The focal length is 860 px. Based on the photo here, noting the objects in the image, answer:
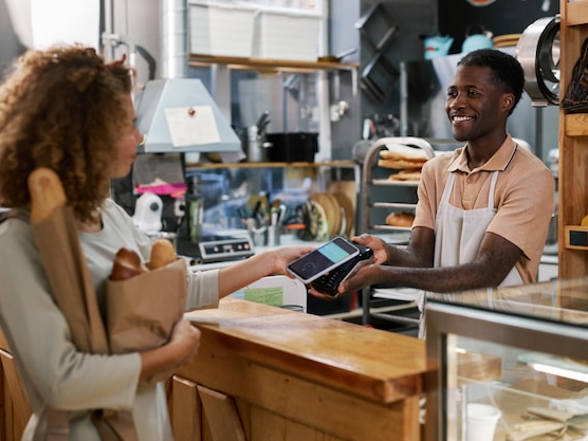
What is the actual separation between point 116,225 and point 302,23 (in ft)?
15.0

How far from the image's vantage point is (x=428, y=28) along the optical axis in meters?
6.93

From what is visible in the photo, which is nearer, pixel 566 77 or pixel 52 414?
pixel 52 414

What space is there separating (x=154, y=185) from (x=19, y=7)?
4.38 ft

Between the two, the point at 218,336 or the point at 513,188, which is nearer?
the point at 218,336

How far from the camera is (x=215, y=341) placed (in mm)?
1972

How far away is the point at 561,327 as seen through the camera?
136 centimetres

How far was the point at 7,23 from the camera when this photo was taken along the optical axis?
5.16 m

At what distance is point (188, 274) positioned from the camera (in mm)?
2058

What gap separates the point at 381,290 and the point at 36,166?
3.93 m

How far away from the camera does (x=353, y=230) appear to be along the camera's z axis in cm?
634

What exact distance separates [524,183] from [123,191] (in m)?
3.42

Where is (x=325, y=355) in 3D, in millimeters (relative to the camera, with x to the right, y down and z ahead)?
(61, 266, 1695)

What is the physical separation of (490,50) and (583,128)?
434mm

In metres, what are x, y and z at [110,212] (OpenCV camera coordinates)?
(-0.38, -0.02, 1.77)

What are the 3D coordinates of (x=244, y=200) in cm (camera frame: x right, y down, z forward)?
(-35, -14, 623)

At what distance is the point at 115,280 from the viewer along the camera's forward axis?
1514mm

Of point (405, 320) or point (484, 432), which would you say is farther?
point (405, 320)

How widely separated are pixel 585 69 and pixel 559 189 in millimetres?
419

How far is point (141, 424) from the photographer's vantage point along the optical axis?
64.0 inches

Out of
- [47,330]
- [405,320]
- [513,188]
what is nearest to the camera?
[47,330]

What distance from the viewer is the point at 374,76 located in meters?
6.59

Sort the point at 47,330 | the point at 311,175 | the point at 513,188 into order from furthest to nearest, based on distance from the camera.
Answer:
the point at 311,175 → the point at 513,188 → the point at 47,330
